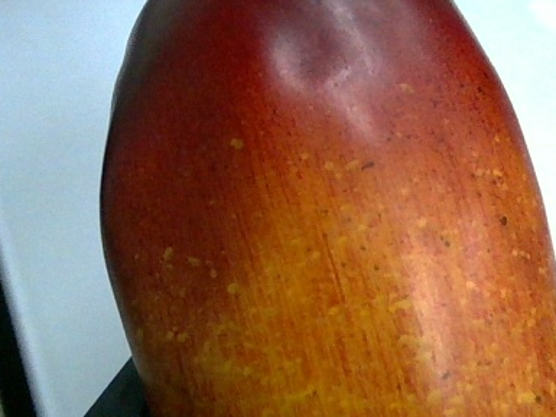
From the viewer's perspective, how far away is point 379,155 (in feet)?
0.21

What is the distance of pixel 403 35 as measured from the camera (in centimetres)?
7.0

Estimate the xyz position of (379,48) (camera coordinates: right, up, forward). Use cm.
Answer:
(1.2, 1.9, 6.9)

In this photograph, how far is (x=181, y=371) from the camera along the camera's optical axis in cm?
6.6

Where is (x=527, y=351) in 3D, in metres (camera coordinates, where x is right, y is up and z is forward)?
(0.028, -0.016, 0.063)

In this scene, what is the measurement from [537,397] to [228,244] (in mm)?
38

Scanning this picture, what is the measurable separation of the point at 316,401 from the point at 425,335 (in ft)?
0.04

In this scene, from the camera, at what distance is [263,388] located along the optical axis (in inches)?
2.48

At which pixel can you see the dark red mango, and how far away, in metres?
(338, 250), 0.062 metres

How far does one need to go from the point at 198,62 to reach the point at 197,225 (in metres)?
0.02

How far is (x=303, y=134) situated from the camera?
0.06 meters

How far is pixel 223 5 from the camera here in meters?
0.07

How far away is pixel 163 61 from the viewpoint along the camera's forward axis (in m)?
0.07

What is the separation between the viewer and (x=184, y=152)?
2.67 inches
